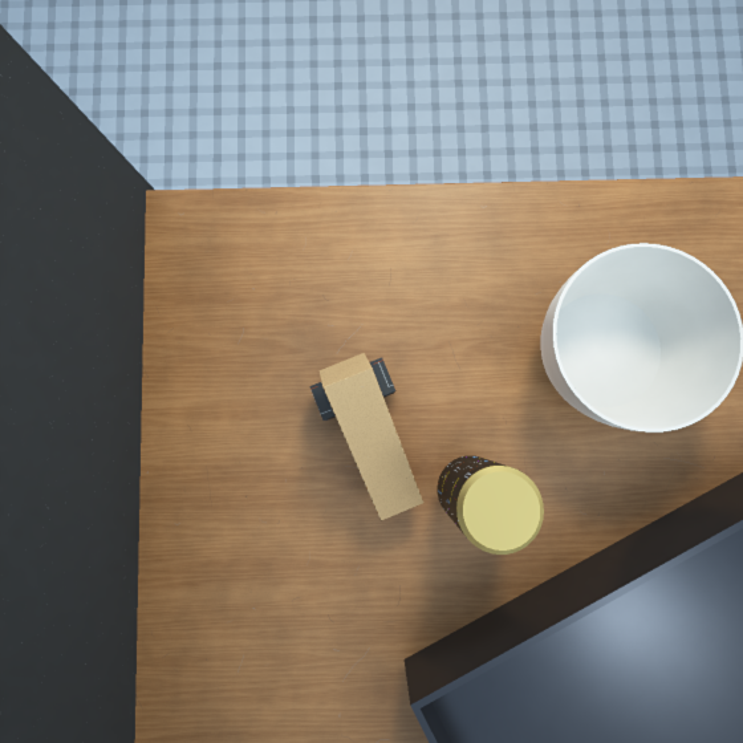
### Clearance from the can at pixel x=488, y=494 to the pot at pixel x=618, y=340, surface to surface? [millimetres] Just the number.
80

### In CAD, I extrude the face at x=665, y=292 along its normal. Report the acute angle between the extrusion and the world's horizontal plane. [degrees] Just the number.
17

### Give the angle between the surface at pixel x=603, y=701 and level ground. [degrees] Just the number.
0

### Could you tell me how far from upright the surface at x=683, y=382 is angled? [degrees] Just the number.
17

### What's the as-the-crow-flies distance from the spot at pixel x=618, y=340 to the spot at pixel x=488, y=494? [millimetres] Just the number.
239

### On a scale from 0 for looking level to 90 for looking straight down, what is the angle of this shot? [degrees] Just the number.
84

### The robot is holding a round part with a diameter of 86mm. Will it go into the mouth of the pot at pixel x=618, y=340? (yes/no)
yes

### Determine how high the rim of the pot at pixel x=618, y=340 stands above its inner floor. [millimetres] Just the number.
83

